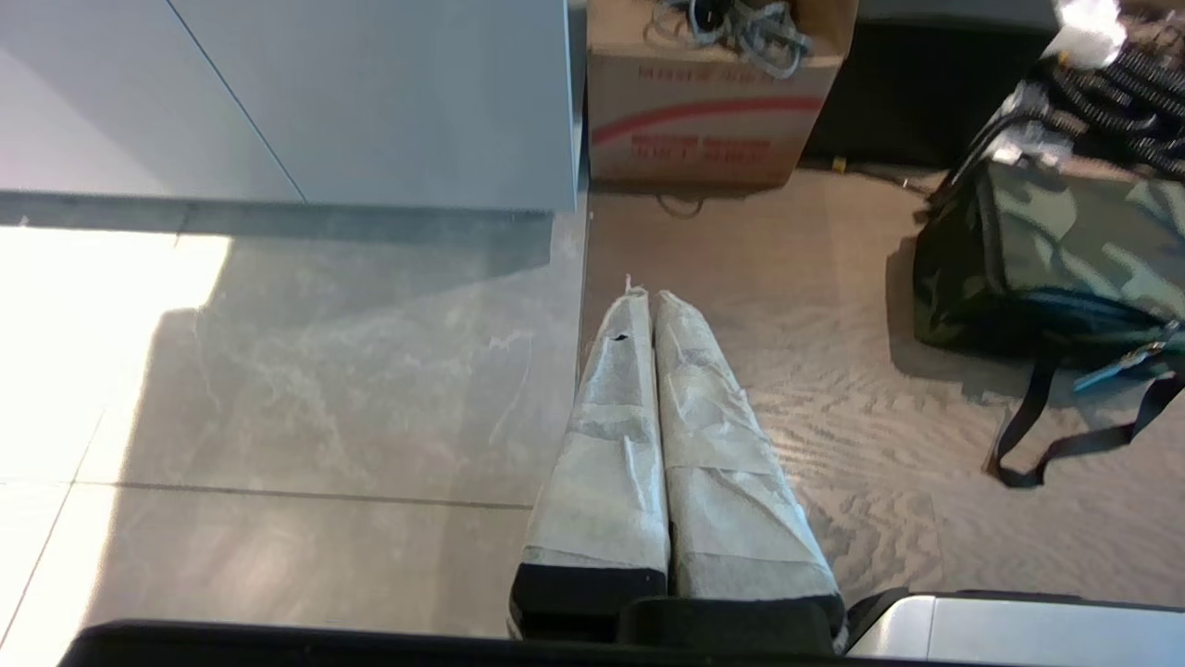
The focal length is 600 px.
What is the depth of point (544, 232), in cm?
88.2
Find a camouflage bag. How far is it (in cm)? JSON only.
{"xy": [1051, 248], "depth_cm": 66.1}
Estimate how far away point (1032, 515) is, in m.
0.709
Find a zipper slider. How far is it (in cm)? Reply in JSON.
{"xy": [1133, 359], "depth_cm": 68.1}
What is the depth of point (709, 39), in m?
0.706
